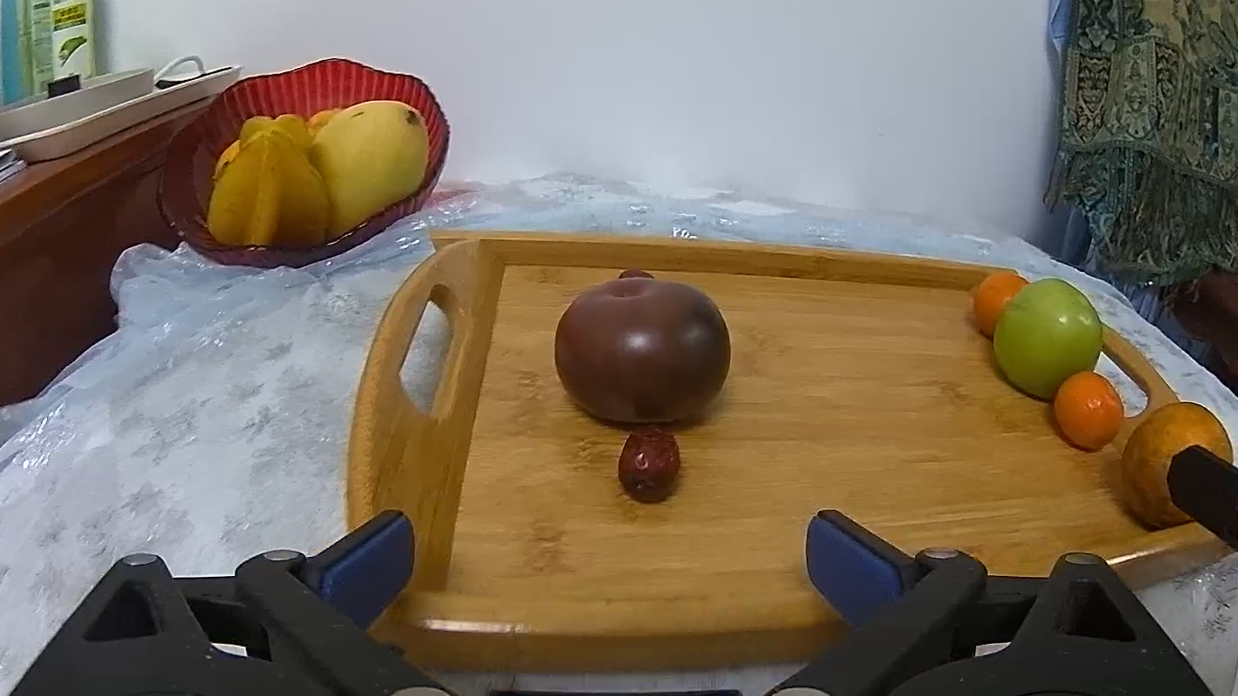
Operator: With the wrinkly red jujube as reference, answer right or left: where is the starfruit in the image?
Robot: Left
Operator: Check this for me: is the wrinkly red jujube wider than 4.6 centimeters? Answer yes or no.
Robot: No
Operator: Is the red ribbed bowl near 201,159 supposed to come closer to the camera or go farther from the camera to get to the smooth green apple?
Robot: Closer
